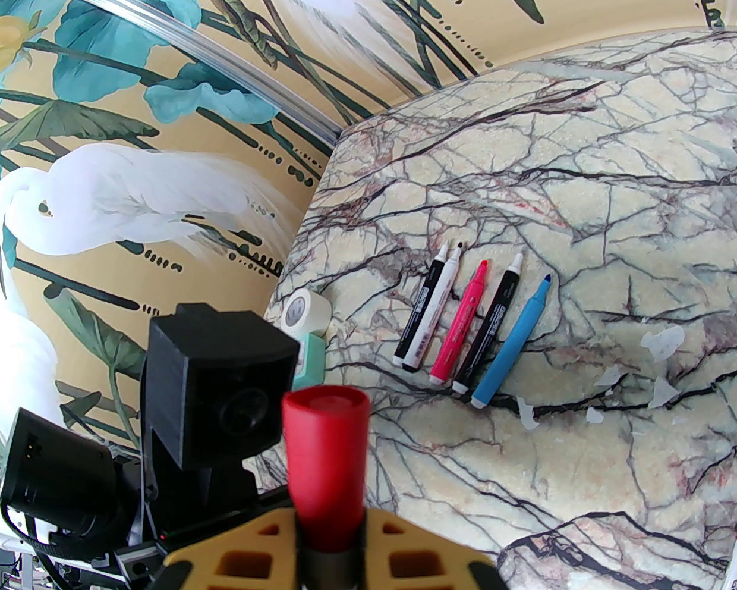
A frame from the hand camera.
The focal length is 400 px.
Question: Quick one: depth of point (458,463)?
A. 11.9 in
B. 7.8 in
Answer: A. 11.9 in

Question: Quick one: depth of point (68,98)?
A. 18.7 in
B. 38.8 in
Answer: A. 18.7 in

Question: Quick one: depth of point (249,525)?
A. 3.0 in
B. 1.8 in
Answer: A. 3.0 in

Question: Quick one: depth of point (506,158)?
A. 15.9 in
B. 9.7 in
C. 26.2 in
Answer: A. 15.9 in

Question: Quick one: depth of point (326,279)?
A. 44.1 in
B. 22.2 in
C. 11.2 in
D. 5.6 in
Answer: B. 22.2 in

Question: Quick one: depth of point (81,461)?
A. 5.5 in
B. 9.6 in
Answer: A. 5.5 in

